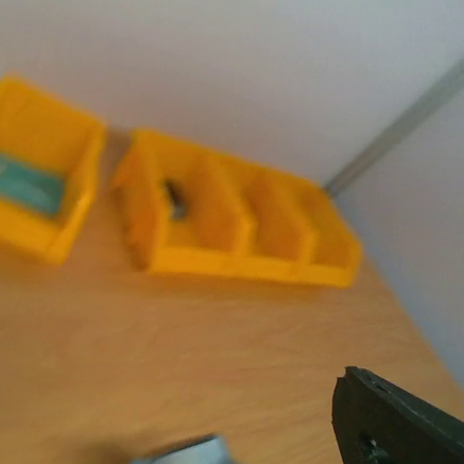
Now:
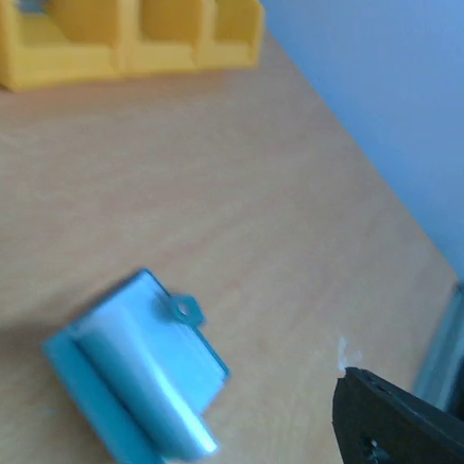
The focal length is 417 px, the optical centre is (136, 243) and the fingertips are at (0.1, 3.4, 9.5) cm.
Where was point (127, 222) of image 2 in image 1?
[211, 392]
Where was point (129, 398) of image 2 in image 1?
out of view
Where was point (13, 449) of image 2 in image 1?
out of view
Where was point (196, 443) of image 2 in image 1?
out of view
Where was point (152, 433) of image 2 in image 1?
out of view
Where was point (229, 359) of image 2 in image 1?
out of view
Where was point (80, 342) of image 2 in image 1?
out of view
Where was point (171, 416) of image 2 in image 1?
out of view
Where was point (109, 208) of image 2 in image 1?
[199, 376]
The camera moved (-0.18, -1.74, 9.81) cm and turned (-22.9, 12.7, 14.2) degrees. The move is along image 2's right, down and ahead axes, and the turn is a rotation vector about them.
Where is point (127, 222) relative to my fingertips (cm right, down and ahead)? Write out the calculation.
Match in image 1: (211, 392)
Lens distortion: small, but the parallax is too slight for a reliable depth
Depth by eye ≈ 33.8 cm
Right of the camera = (x - centre x) · depth / focal length = (127 - 136) · 33.8 / 417 = -0.7 cm
Down from the camera = (y - centre y) · depth / focal length = (222 - 243) · 33.8 / 417 = -1.7 cm
From the fingertips = (right, down, depth) - fingertips = (-0.7, -1.7, 33.8) - (0.1, 3.4, 9.5) = (-0.8, -5.1, 24.3) cm
If I closed now, would that point be between the fingertips? no
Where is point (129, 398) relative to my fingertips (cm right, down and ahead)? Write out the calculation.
Match in image 1: out of view, so can't triangulate
Depth by eye ≈ 22.9 cm
Right of the camera = (x - centre x) · depth / focal length = (129 - 136) · 22.9 / 417 = -0.4 cm
Down from the camera = (y - centre y) · depth / focal length = (398 - 243) · 22.9 / 417 = 8.5 cm
From the fingertips = (right, down, depth) - fingertips = (-0.4, 8.5, 22.9) - (0.1, 3.4, 9.5) = (-0.5, 5.1, 13.4) cm
If I closed now, would that point be between the fingertips? no
